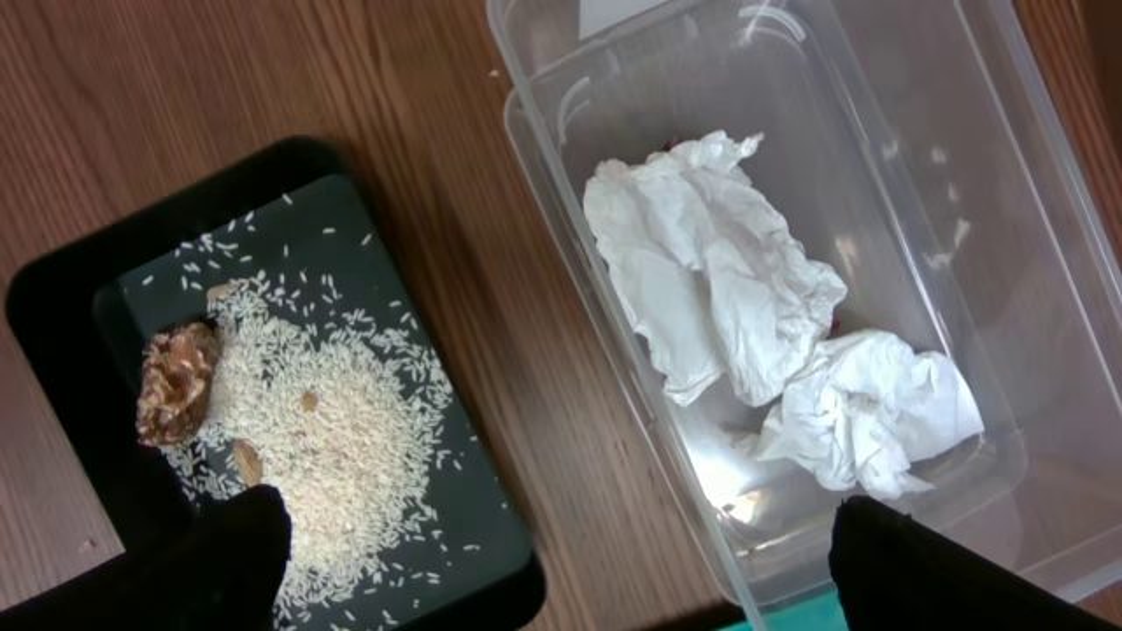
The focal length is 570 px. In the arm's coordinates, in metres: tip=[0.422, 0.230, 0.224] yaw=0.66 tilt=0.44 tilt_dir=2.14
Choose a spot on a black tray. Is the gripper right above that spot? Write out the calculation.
Black tray: at (88, 312)
Spot straight below the gripper: (543, 368)
Offset right in the picture ≈ -0.253 m
Offset up in the picture ≈ 0.028 m
Picture right, in the arm's axes = (cos(yaw), sin(yaw)) = (cos(0.66), sin(0.66)) = (0.790, 0.613)
Picture up, in the arm's axes = (-sin(yaw), cos(yaw)) = (-0.613, 0.790)
Move = offset right * picture right + offset up * picture up = -0.253 * (0.790, 0.613) + 0.028 * (-0.613, 0.790) = (-0.217, -0.133) m
Goal = tip + move = (0.422, 0.230) + (-0.217, -0.133) = (0.205, 0.097) m
Distance to move = sqrt((-0.217)^2 + (-0.133)^2) = 0.255 m
Lined up (within 0.02 m)? 0.255 >= 0.02, so no
